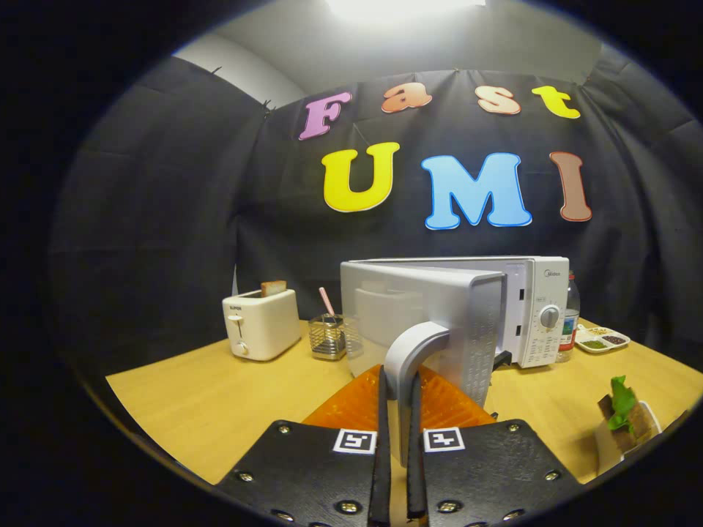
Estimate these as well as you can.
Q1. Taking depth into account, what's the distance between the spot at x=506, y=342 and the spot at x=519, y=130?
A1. roughly 84 centimetres

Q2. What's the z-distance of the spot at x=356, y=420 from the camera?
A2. The depth is 8 centimetres.

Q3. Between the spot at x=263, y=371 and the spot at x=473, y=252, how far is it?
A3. Best guess: 67 centimetres.

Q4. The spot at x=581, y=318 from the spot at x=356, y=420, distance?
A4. Roughly 89 centimetres.

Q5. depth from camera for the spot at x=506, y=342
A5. The spot at x=506, y=342 sits about 36 centimetres away.

